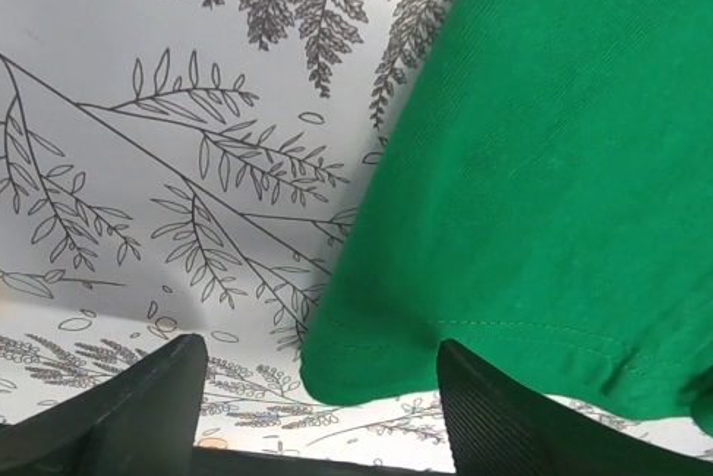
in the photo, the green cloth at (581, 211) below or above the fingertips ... above
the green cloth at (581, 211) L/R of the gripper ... right
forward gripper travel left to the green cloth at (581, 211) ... 0.7 in
